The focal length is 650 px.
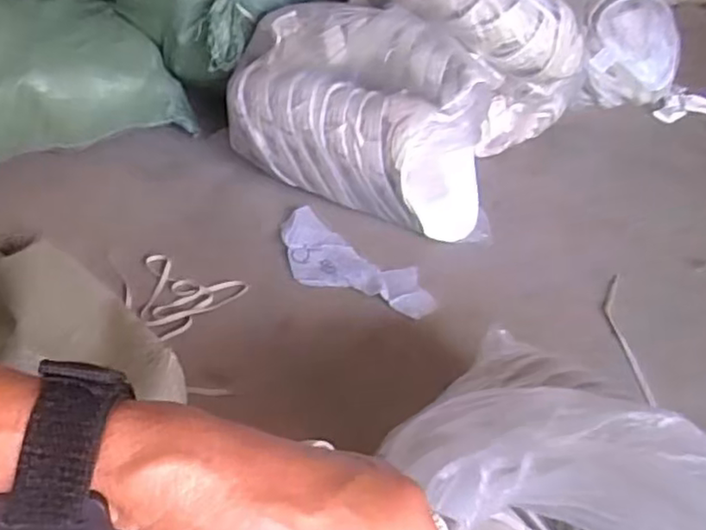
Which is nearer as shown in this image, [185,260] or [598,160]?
[185,260]

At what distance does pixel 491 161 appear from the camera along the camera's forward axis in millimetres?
1264

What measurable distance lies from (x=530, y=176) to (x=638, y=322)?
1.179 feet

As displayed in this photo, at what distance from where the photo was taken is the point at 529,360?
721 millimetres

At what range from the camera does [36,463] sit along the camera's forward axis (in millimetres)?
182

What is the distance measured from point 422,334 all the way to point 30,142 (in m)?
0.763

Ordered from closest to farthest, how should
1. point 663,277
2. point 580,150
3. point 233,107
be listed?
point 663,277 → point 233,107 → point 580,150

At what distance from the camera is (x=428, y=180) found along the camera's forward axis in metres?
1.065

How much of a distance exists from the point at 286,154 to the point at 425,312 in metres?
0.386

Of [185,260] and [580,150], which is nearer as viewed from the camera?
[185,260]

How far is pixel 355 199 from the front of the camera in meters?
1.120

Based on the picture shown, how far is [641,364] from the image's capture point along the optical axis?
0.886 metres

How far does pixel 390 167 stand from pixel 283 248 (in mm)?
222

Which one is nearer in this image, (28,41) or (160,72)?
(28,41)

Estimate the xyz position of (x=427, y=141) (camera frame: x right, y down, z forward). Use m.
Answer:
(0.115, -0.190, 1.008)

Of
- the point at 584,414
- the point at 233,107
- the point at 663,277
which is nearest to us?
the point at 584,414

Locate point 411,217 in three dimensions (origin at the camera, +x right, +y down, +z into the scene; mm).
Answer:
(97, -80, 1083)

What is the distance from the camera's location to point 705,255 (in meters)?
1.070

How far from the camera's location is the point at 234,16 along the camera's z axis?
1208 millimetres

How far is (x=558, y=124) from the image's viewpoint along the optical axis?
1339 millimetres

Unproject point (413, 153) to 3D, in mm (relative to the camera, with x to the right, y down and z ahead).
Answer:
(93, -171, 999)

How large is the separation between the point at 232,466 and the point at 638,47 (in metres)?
1.479

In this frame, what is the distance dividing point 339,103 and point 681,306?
61.8 centimetres
